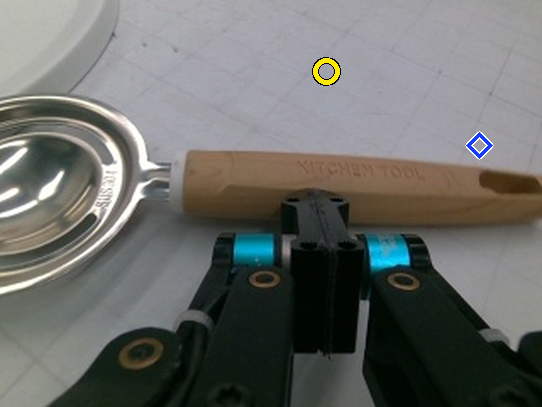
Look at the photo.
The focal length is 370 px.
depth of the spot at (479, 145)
144 millimetres

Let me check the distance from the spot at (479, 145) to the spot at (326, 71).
71 millimetres

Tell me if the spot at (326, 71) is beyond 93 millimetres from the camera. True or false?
True

